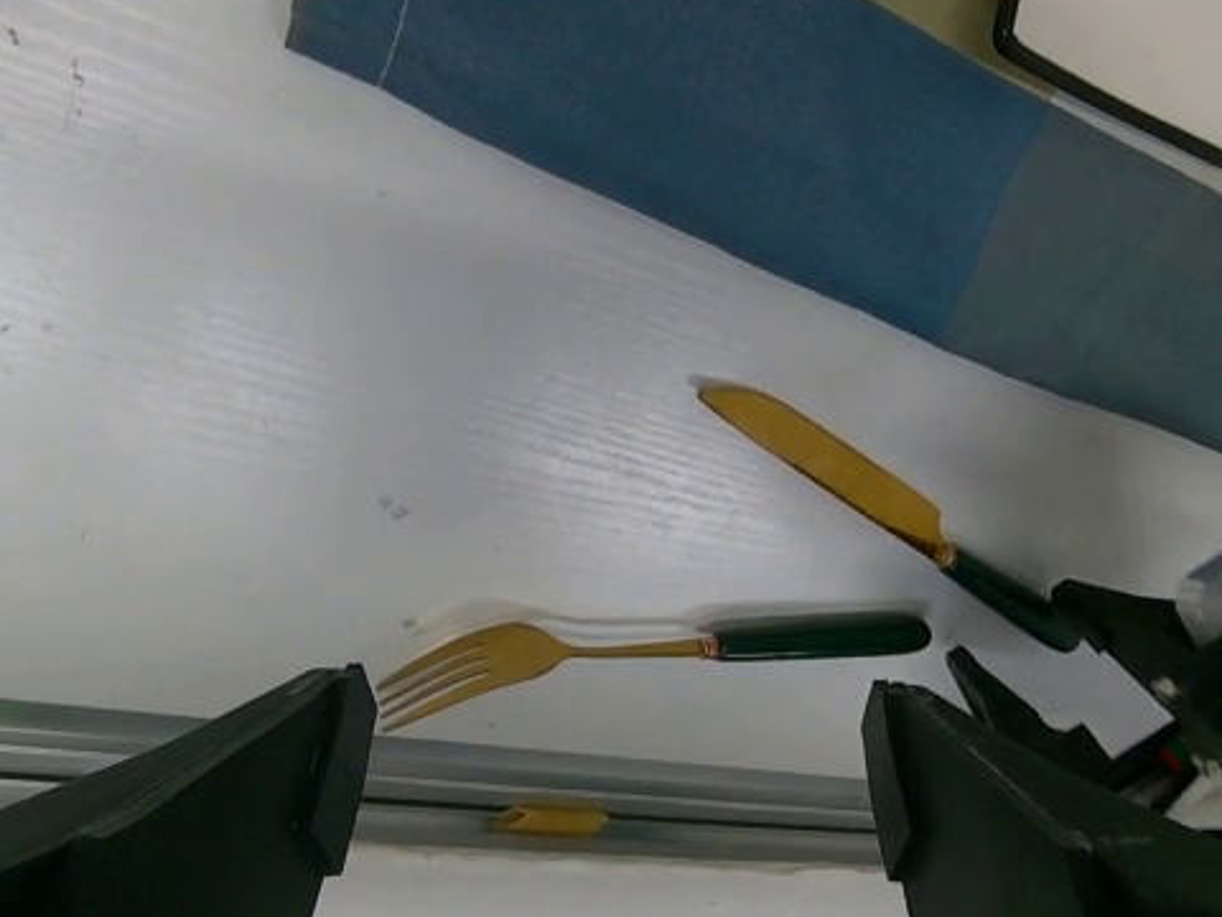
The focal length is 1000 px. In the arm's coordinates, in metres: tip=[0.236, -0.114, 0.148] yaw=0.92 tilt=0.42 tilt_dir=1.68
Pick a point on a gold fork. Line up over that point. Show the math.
Gold fork: pixel (495, 658)
Going straight down, the gripper lands at: (464, 359)
Offset right in the image ≈ 0.000 m
Offset up in the image ≈ -0.097 m
Image right, in the arm's axes = (cos(yaw), sin(yaw)) = (cos(0.92), sin(0.92)) = (0.606, 0.796)
Image up, in the arm's axes = (-sin(yaw), cos(yaw)) = (-0.796, 0.606)
Move = offset right · image right + offset up · image up = 0.000 · (0.606, 0.796) + (-0.097) · (-0.796, 0.606) = (0.077, -0.059) m
Target = tip + move = (0.236, -0.114) + (0.077, -0.059) = (0.313, -0.173) m
Distance to move = √(0.077² + (-0.059)²) = 0.097 m
Lined up already (within 0.02 m)? 0.097 ≥ 0.02, so no
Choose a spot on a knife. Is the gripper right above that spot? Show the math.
Knife: pixel (767, 421)
Going straight down, the gripper lands at: (464, 359)
Offset right in the image ≈ 0.085 m
Offset up in the image ≈ -0.028 m
Image right, in the arm's axes = (cos(yaw), sin(yaw)) = (cos(0.92), sin(0.92)) = (0.606, 0.796)
Image up, in the arm's axes = (-sin(yaw), cos(yaw)) = (-0.796, 0.606)
Move = offset right · image right + offset up · image up = 0.085 · (0.606, 0.796) + (-0.028) · (-0.796, 0.606) = (0.074, 0.051) m
Target = tip + move = (0.236, -0.114) + (0.074, 0.051) = (0.310, -0.063) m
Distance to move = √(0.074² + 0.051²) = 0.090 m
Lined up (within 0.02 m)? 0.090 ≥ 0.02, so no
